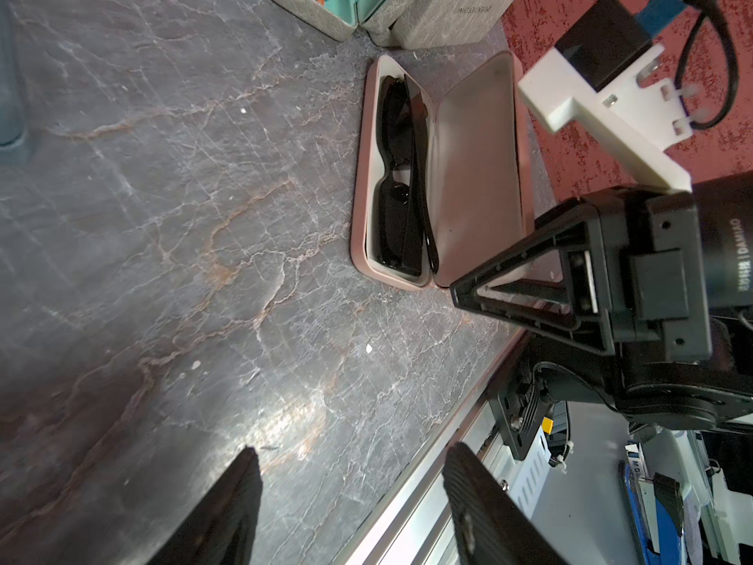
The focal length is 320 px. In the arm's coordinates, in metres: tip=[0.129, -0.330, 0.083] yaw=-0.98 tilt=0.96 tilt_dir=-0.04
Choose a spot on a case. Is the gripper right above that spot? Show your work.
Case: at (478, 154)
Where the gripper would land: (253, 426)
Gap right in the image: about 0.136 m
Gap up in the image: about 0.169 m
Image right, in the arm's axes = (cos(yaw), sin(yaw)) = (cos(-0.98), sin(-0.98)) = (0.557, -0.830)
Image up, in the arm's axes = (-sin(yaw), cos(yaw)) = (0.830, 0.557)
Move = gap right * image right + gap up * image up = 0.136 * (0.557, -0.830) + 0.169 * (0.830, 0.557) = (0.216, -0.019) m
Goal = tip + move = (0.129, -0.330) + (0.216, -0.019) = (0.345, -0.349) m
Distance to move = sqrt(0.216^2 + (-0.019)^2) = 0.217 m
Lined up (within 0.02 m)? 0.217 >= 0.02, so no
